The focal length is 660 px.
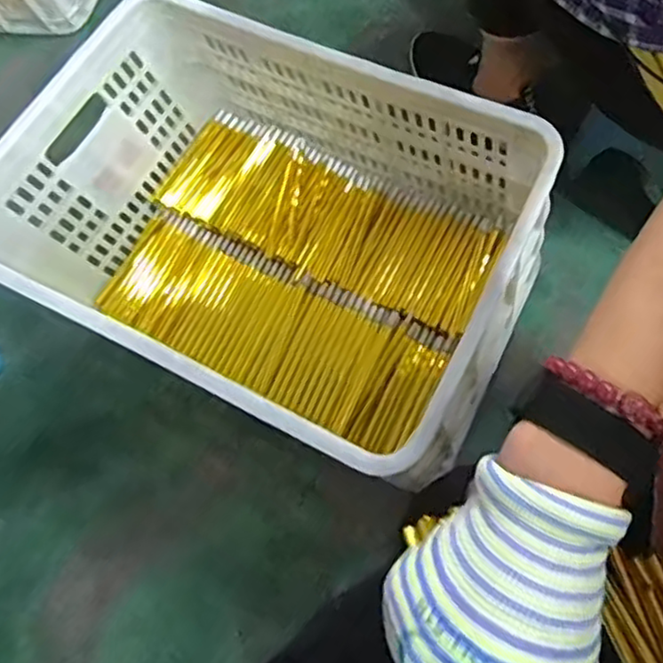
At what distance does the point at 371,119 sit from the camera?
28.96 inches

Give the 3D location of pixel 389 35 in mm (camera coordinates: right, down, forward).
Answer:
(95, -480, 1004)

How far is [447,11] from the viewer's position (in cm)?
97.3

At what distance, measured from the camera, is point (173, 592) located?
86.7 cm

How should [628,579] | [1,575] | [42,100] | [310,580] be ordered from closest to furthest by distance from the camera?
[628,579], [42,100], [310,580], [1,575]

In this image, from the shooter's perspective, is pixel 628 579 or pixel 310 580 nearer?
pixel 628 579

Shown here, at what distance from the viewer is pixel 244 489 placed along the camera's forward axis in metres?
0.854

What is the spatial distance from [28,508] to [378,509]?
0.433 metres

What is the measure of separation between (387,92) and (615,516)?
0.502 meters

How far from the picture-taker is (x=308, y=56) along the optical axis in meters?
0.674

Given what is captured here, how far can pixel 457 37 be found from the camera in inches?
37.17

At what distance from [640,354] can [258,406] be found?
0.351 meters

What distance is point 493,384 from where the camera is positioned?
801 mm

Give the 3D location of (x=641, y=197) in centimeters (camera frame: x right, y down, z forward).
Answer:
(43.0, -18.4, 84.1)

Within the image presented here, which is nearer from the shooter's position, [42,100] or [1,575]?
[42,100]

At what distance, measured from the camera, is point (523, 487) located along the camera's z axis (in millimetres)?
297

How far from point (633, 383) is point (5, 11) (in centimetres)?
120.1

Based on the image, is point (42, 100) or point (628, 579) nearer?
point (628, 579)

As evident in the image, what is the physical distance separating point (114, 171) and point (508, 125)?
0.501m

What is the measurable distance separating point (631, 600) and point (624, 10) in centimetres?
44.5

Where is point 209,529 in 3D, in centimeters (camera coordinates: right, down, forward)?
(-13.1, 21.9, 86.9)

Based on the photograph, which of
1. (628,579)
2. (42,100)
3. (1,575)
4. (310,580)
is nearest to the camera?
(628,579)

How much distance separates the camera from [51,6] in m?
1.081
